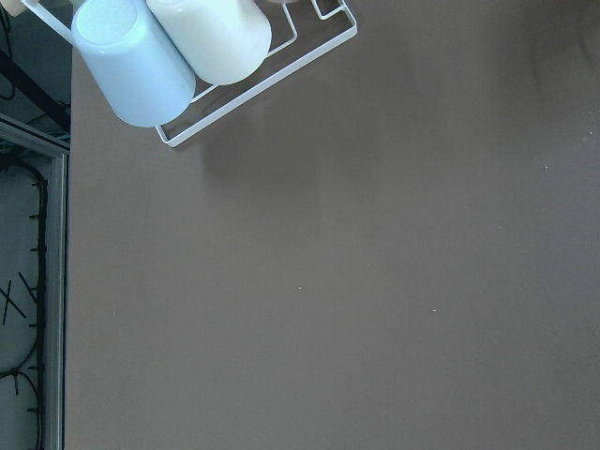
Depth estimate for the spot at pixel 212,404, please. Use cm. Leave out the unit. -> 41.1
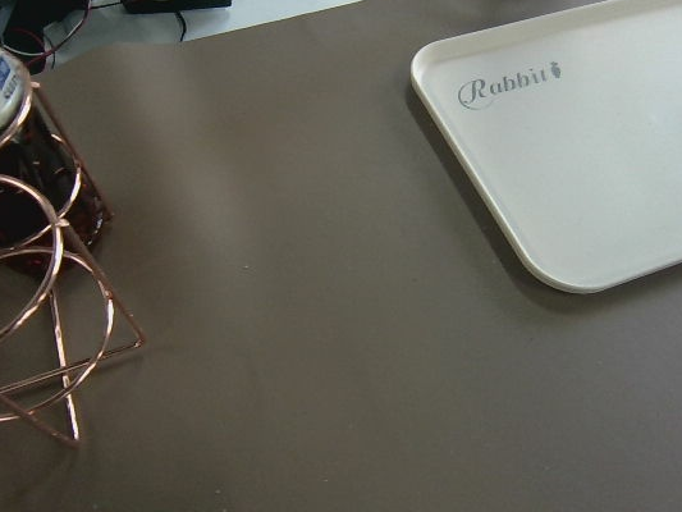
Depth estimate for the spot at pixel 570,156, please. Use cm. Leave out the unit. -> 40.6
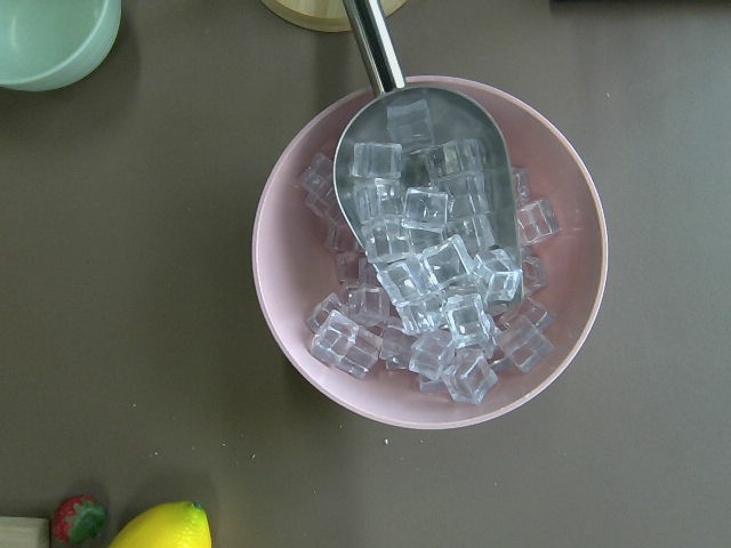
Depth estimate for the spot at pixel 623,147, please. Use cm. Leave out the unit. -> 39.2
